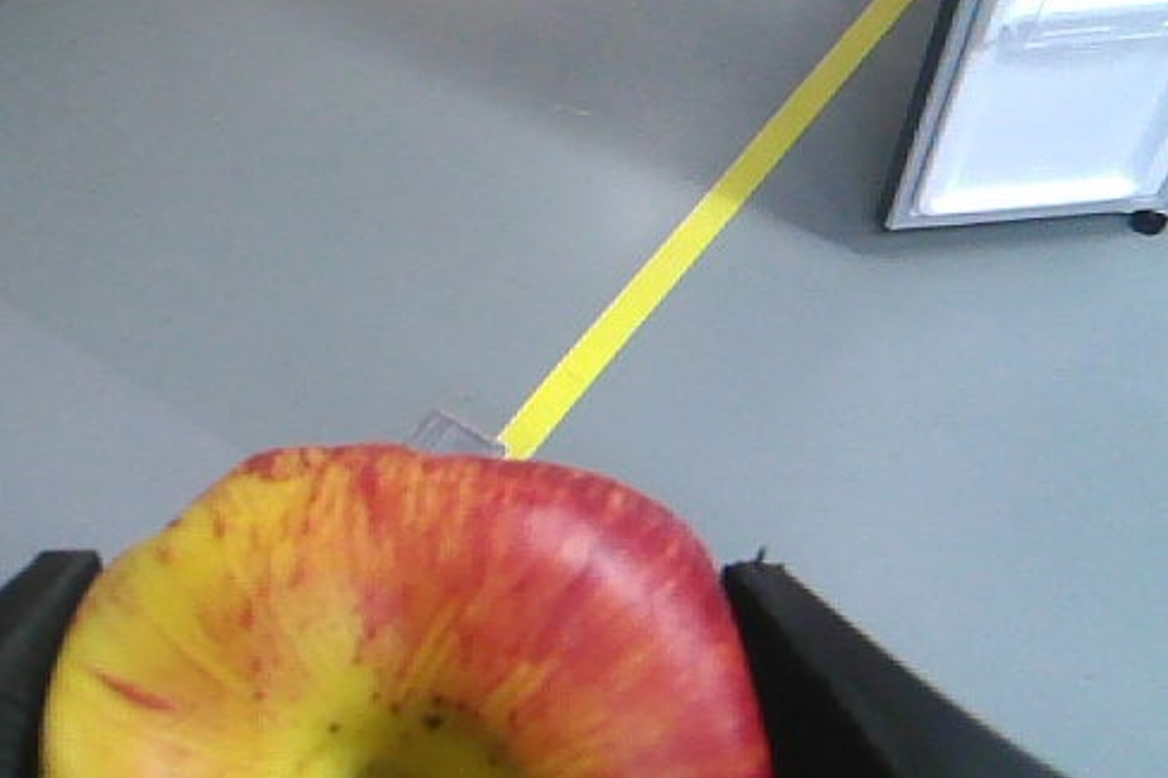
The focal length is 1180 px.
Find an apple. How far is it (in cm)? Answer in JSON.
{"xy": [403, 702], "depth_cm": 10.0}
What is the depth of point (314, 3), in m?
2.20
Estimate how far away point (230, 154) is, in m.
1.95
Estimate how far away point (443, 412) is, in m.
1.57
